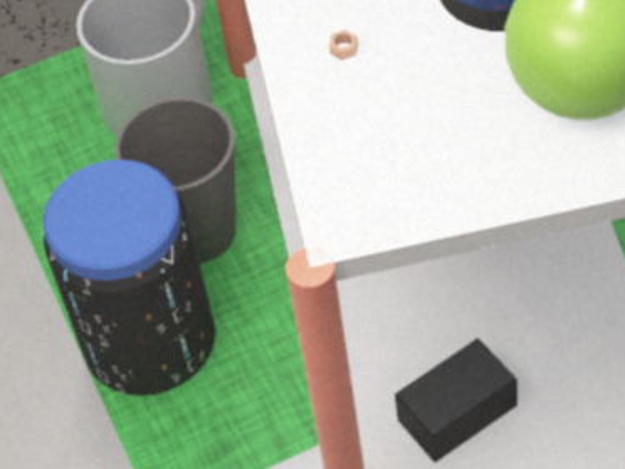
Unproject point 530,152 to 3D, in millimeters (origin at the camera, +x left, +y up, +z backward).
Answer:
(-99, 37, -818)

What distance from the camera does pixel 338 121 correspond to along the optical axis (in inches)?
33.05

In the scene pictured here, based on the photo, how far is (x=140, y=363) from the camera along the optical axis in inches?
43.16

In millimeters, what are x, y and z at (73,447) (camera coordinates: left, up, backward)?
(146, -130, -1117)

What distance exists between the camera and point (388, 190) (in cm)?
81.3

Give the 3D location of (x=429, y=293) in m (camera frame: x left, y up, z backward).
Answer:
(-0.074, -0.037, -1.139)

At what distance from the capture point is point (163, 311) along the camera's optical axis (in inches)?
41.88

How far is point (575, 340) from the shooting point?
1108 mm

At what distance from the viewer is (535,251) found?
1149 millimetres

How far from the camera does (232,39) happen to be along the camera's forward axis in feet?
4.085

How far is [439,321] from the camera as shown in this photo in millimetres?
1125

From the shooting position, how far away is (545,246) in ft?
3.776
